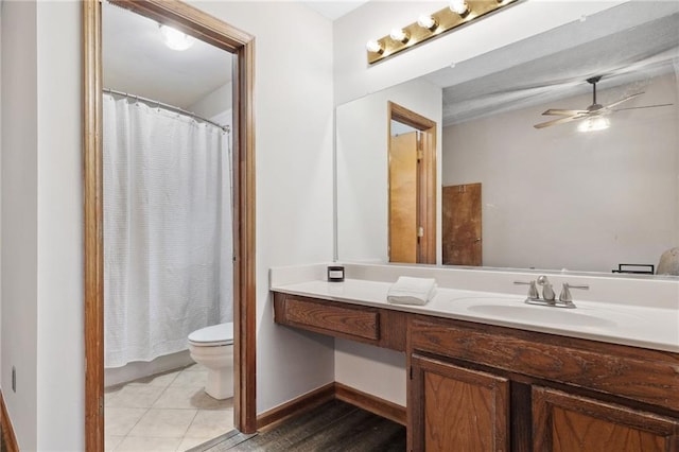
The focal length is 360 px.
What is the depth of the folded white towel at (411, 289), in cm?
143.9
